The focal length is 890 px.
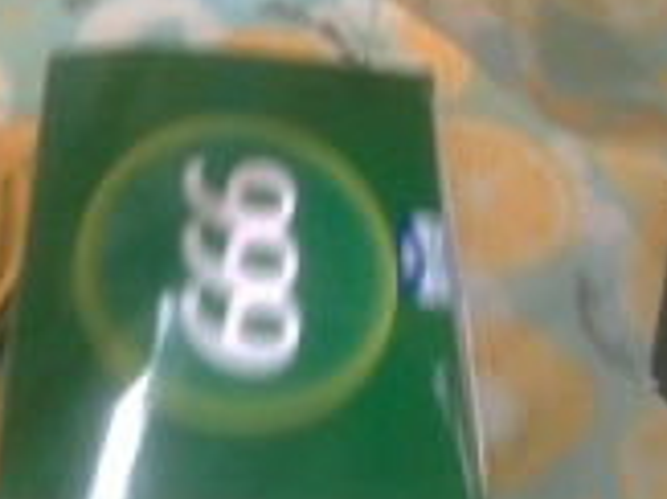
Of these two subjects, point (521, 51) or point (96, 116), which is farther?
point (521, 51)

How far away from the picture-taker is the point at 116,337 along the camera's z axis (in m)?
0.139

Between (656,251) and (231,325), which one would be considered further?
(656,251)

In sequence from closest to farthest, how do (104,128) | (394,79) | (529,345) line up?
1. (104,128)
2. (394,79)
3. (529,345)

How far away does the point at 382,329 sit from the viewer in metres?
0.150

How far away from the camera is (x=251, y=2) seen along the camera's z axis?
0.882 feet

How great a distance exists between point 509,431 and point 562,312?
36 mm

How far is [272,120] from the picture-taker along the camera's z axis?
162mm

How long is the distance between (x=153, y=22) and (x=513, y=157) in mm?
112

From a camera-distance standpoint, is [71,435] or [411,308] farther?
[411,308]

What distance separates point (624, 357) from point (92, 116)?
15.4cm

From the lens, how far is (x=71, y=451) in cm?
13.1

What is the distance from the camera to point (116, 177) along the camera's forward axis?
150 millimetres

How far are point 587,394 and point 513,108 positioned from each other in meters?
0.086

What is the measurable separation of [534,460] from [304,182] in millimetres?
105

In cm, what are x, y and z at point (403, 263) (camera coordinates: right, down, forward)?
(1.1, 0.2, 15.7)

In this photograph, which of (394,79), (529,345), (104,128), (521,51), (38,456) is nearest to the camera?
(38,456)

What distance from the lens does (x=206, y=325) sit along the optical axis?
0.469ft

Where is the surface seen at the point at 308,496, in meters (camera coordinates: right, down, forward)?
(-0.004, 0.037, 0.136)

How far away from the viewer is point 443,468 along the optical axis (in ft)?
0.470

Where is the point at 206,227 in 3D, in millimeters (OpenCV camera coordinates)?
(-22, -4, 150)

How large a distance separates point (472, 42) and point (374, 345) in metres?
0.155

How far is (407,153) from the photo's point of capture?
0.167 meters
